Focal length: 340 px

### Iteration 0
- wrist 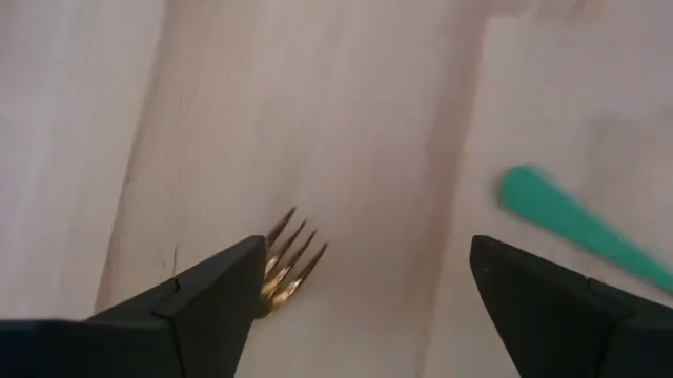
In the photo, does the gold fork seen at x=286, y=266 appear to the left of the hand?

yes


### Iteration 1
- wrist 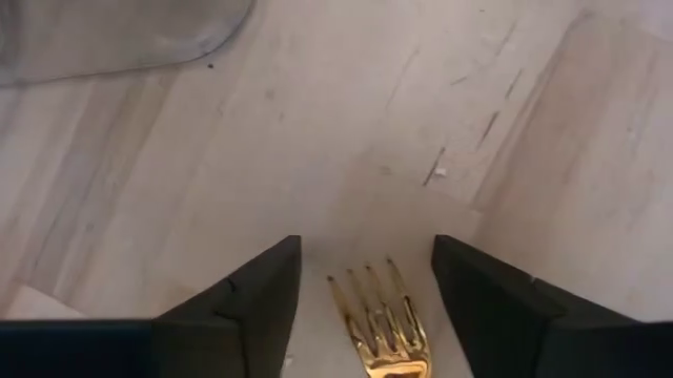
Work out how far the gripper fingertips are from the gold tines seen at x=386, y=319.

The gold tines seen at x=386, y=319 is located 2.1 centimeters from the end effector's fingertips.

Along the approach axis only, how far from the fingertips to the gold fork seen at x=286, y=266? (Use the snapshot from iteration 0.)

Only counting the approach direction, the gold fork seen at x=286, y=266 is forward of the fingertip plane by 2.3 centimeters.

